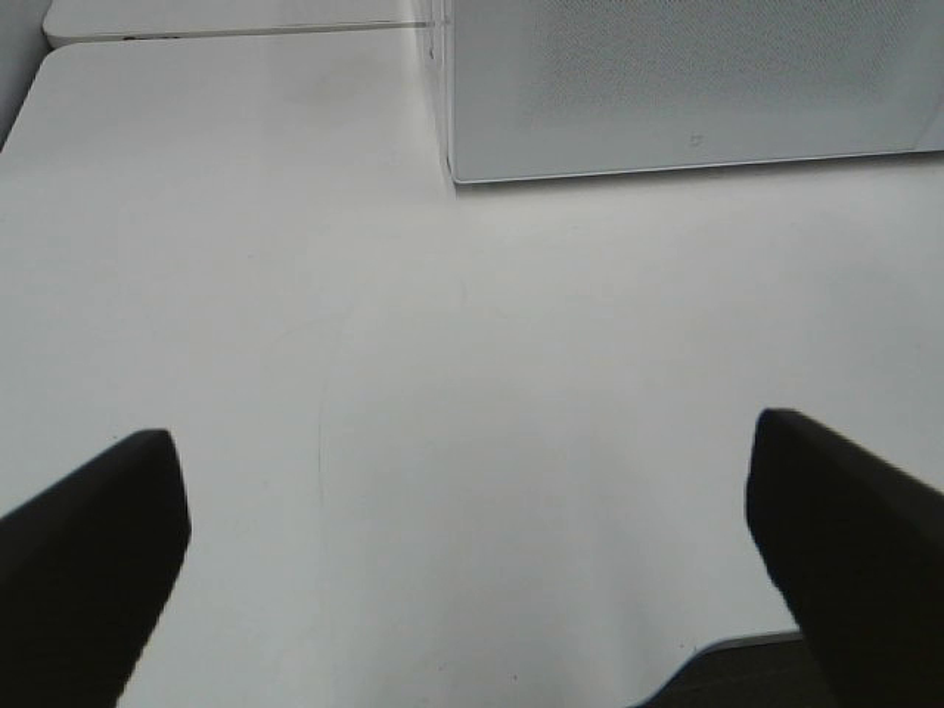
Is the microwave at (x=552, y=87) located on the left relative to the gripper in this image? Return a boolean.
false
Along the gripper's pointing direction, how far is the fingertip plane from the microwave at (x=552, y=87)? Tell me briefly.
About 0.403 m, forward only.
